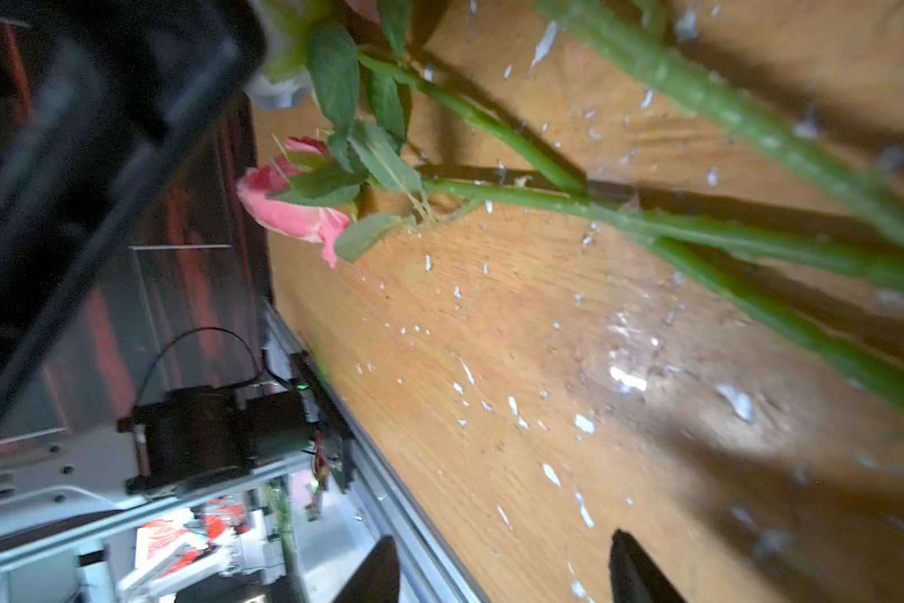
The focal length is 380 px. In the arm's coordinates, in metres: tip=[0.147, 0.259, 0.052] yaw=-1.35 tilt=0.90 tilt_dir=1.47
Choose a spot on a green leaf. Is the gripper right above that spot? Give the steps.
Green leaf: at (332, 48)
Spot straight below the gripper: (606, 485)
Offset right in the image ≈ -0.154 m
Offset up in the image ≈ 0.161 m
Image right, in the arm's axes = (cos(yaw), sin(yaw)) = (cos(-1.35), sin(-1.35)) = (0.219, -0.976)
Image up, in the arm's axes = (-sin(yaw), cos(yaw)) = (0.976, 0.219)
Move = offset right × image right + offset up × image up = -0.154 × (0.219, -0.976) + 0.161 × (0.976, 0.219) = (0.123, 0.186) m
Target = tip + move = (0.147, 0.259) + (0.123, 0.186) = (0.270, 0.445) m
Distance to move = √(0.123² + 0.186²) = 0.223 m
Lined up (within 0.02 m)? 0.223 ≥ 0.02, so no
